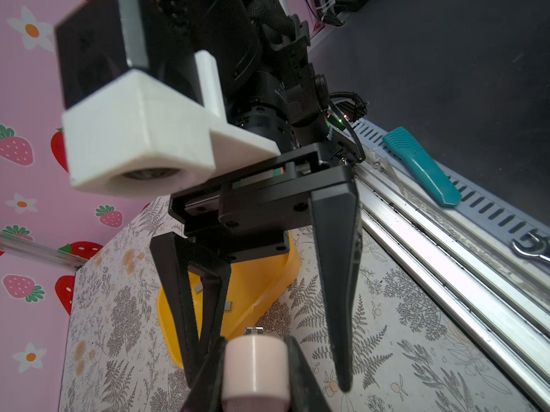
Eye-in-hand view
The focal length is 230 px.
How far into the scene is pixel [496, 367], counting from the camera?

That's 0.239 meters.

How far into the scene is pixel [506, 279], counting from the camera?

That's 0.264 meters.

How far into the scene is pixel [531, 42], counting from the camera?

That's 0.377 meters.

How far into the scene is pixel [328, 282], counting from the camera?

That's 0.099 meters.

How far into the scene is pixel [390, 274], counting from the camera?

That's 0.311 meters.

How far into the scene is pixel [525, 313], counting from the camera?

That's 0.247 meters.

